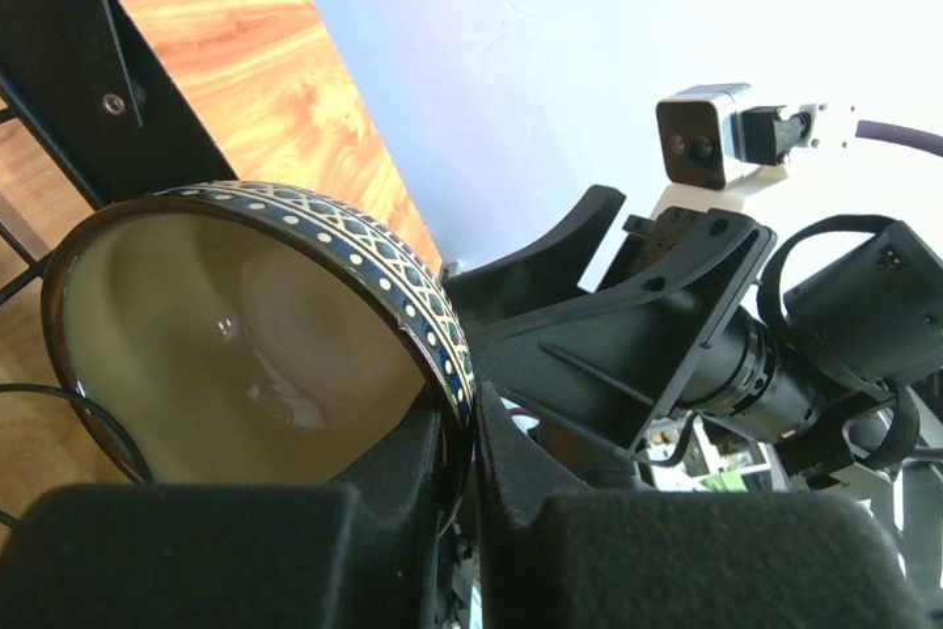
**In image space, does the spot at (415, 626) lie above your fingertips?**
no

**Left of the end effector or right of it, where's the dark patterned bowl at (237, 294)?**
left

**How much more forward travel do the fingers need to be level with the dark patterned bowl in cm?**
1.8

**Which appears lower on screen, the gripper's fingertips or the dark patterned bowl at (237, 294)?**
the gripper's fingertips

